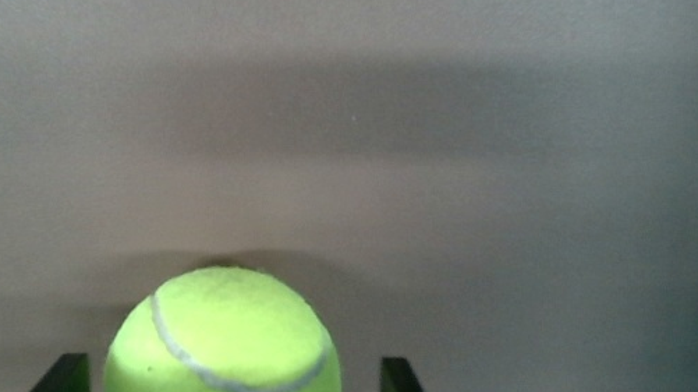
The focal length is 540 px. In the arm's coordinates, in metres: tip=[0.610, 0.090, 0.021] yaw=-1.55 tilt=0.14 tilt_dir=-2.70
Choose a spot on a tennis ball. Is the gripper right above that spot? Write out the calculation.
Tennis ball: at (223, 366)
Where the gripper would land: (239, 373)
Error right in the picture ≈ -0.004 m
Error up in the picture ≈ 0.023 m
Picture right, in the arm's axes = (cos(yaw), sin(yaw)) = (cos(-1.55), sin(-1.55)) = (0.021, -1.000)
Picture up, in the arm's axes = (-sin(yaw), cos(yaw)) = (1.000, 0.021)
Move = error right · picture right + error up · picture up = -0.004 · (0.021, -1.000) + 0.023 · (1.000, 0.021) = (0.023, 0.004) m
New position = tip + move = (0.610, 0.090) + (0.023, 0.004) = (0.633, 0.094) m
Distance to move = √(0.023² + 0.004²) = 0.023 m
Lined up (within 0.02 m)? 0.023 ≥ 0.02, so no
